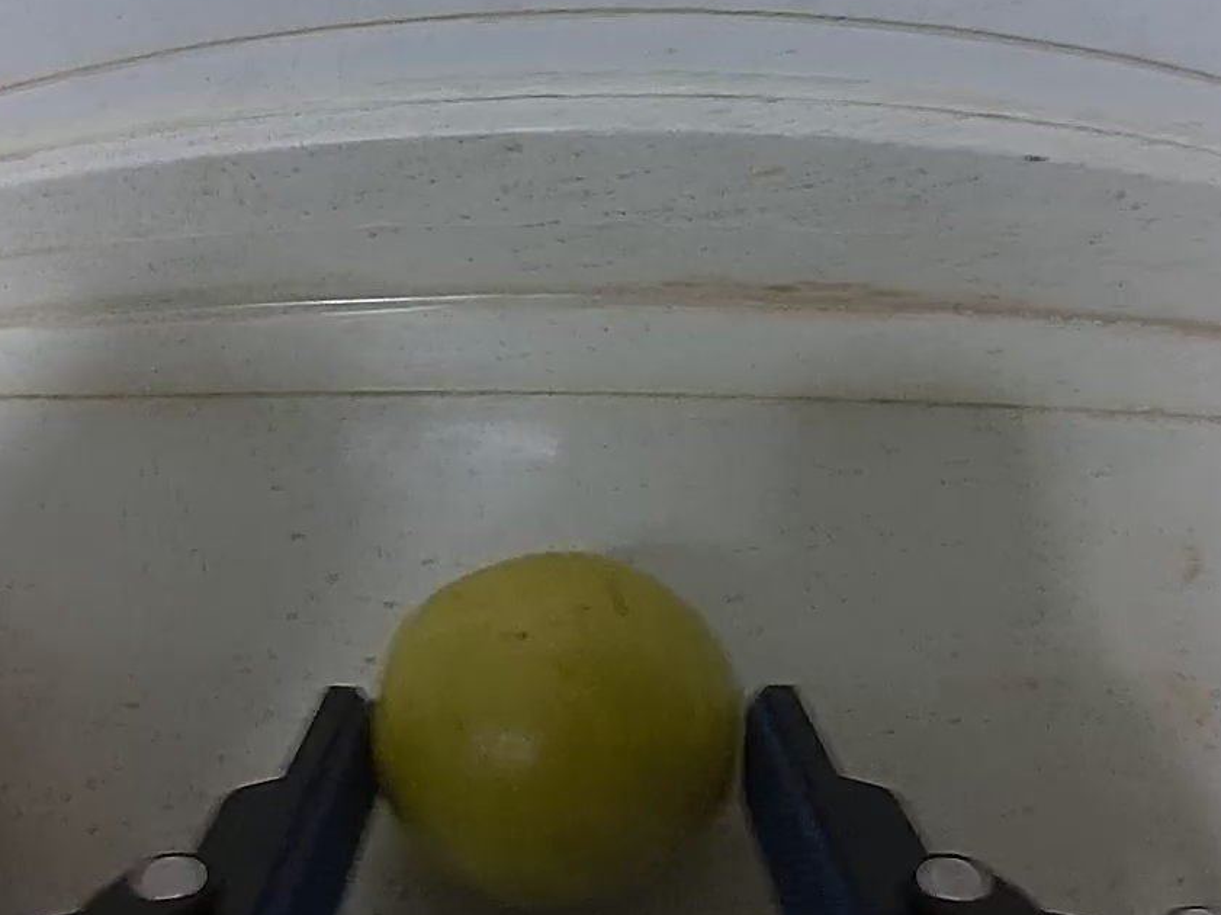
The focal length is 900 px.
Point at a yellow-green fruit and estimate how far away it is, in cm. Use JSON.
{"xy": [558, 715], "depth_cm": 9.4}
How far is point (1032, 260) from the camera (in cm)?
17.3
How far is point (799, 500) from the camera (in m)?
0.160
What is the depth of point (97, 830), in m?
0.129
